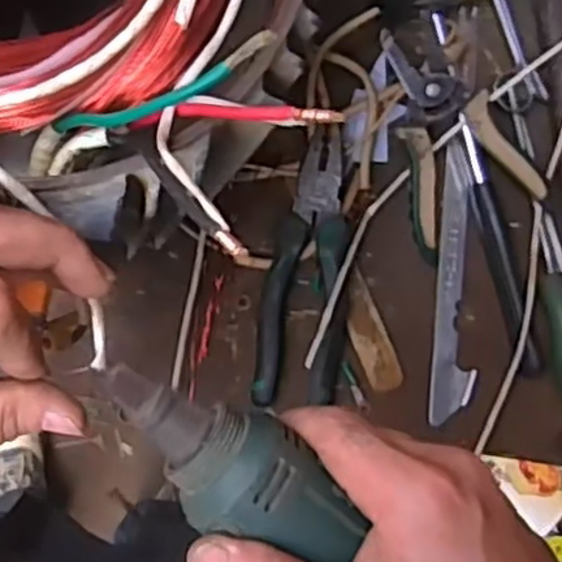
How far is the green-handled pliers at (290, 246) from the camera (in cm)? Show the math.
Edges: (342, 148), (252, 403)
Actual size across the line of sight ≈ 18.2 cm
Apparent size = √((342 - 252)² + (403 - 148)²) = 270 px
Focal length ≈ 820 px
Distance = focal length × actual size / apparent size = 820 × 18.2 / 270 = 55.3 cm
